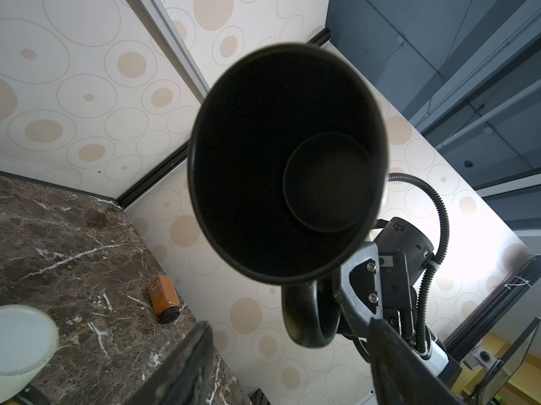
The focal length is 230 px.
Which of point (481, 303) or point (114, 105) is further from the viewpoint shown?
point (481, 303)

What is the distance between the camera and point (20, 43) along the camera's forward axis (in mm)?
398

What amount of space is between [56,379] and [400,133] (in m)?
0.975

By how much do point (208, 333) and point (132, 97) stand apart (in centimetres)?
64.6

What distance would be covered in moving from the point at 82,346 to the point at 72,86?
453 millimetres

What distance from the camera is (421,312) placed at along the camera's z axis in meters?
0.203

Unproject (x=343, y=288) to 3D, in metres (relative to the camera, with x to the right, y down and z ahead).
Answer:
(0.046, 0.050, 0.138)

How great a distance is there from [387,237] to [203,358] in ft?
0.784

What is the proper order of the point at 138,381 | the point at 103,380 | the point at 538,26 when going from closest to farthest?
the point at 103,380 < the point at 138,381 < the point at 538,26

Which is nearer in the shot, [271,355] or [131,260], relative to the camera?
[131,260]

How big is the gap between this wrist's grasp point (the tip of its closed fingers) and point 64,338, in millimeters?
447

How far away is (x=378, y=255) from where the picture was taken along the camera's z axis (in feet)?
0.646

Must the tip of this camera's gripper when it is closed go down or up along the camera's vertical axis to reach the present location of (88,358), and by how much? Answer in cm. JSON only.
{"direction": "down", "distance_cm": 17.8}

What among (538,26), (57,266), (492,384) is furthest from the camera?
(538,26)

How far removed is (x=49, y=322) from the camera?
26.1 cm

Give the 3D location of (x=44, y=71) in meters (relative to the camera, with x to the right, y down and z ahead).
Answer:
(-0.403, -0.220, 0.443)

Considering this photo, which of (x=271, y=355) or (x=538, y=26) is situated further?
(x=538, y=26)

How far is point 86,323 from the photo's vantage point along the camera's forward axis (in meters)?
0.414

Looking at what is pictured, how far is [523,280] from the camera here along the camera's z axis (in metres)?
0.623

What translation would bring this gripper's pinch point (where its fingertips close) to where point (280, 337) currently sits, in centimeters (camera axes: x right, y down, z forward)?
(2.9, 35.0, 62.5)

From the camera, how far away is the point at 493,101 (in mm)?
2229

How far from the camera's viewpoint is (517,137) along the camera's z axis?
2221 mm

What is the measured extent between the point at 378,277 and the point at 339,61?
0.513ft

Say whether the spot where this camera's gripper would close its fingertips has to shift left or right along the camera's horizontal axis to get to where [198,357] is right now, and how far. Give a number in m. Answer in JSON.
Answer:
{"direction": "left", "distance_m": 0.032}

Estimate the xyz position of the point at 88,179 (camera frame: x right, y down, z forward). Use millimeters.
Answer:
(-506, -61, 681)

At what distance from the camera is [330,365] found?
688 millimetres

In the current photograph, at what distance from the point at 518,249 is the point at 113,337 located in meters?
1.116
